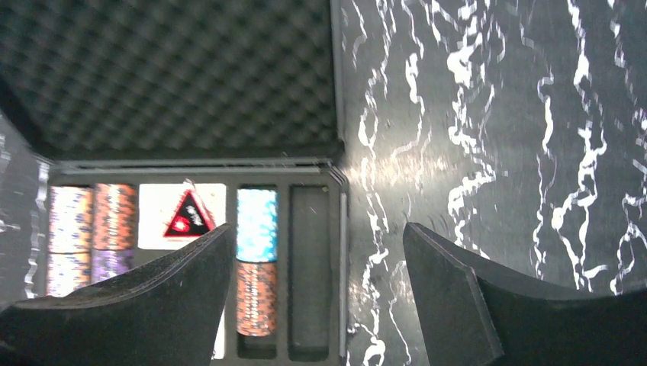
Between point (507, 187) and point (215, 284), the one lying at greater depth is point (507, 187).
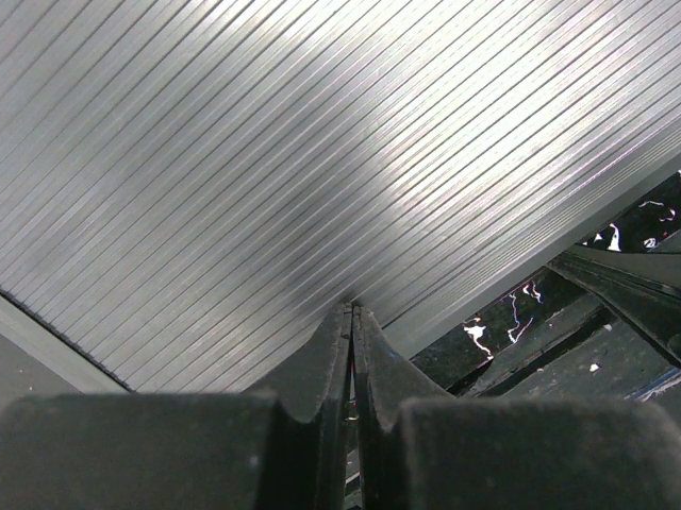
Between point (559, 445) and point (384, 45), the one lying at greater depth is point (384, 45).
